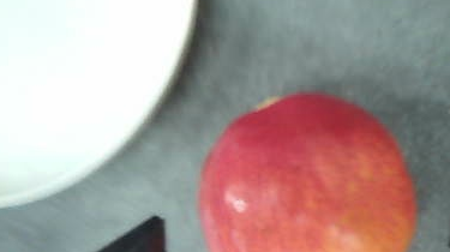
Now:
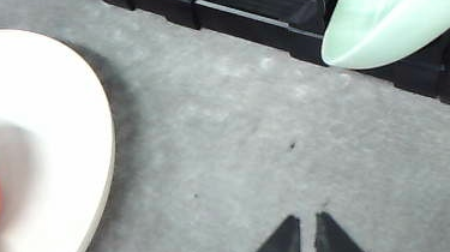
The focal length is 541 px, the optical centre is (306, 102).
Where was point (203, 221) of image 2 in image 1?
[301, 7]
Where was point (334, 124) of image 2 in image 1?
out of view
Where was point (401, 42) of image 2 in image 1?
out of view
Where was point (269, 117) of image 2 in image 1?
out of view
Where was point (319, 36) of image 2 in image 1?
out of view
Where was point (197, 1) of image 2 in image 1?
out of view
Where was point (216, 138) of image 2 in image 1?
out of view
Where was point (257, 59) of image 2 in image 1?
out of view
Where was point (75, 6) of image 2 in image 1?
out of view
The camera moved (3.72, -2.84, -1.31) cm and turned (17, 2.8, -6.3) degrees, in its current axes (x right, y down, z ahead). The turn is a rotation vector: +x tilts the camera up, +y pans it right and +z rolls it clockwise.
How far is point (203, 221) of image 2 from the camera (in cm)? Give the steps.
Same point in image 1: (301, 7)
Lens distortion: small
With the camera's turn undone = (301, 7) rotated by (-17, -2.8, 6.3) degrees = (276, 167)
Shift in x = 276 − 203 = 73 px
Pixels from centre = 276 − 306 = -30 px
Depth = (focal length × move right − pixels from centre × move ahead) ÷ shift = (541 × 3.72 − (-30) × (-1.31)) ÷ 73 = (2012.52 − 39.3) ÷ 73 = 1973.22 ÷ 73 = 27.0 cm
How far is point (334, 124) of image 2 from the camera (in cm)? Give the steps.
Same point in image 1: out of view, so can't triangulate
Estimated depth ≈ 28.3 cm
